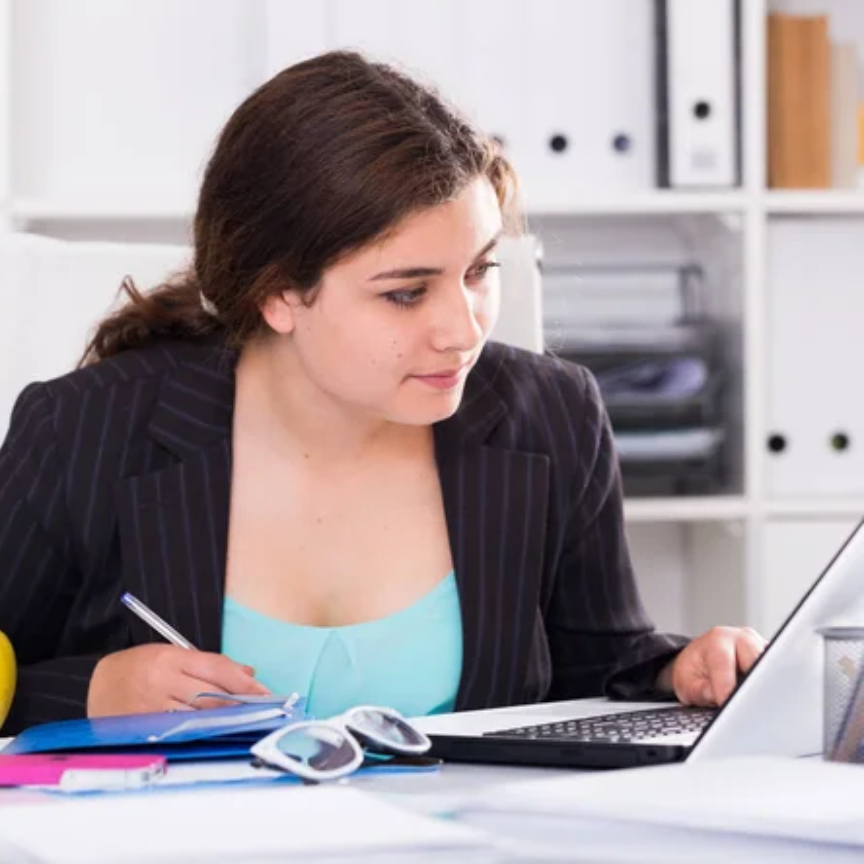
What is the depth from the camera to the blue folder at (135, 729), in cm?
164.5
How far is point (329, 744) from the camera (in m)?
1.61
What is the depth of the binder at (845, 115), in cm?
308.2
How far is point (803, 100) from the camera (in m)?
3.08
